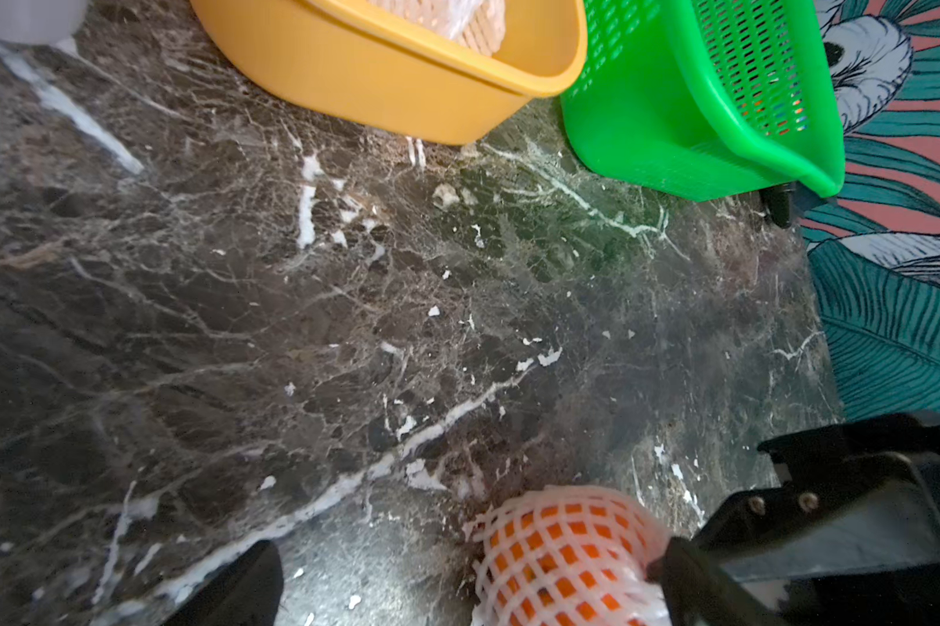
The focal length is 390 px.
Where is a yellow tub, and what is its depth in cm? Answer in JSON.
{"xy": [343, 59], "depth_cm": 12.9}
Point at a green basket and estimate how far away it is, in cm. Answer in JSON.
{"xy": [699, 105], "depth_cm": 18.0}
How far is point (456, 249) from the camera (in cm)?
19.9
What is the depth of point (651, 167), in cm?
25.9
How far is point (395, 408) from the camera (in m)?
0.167
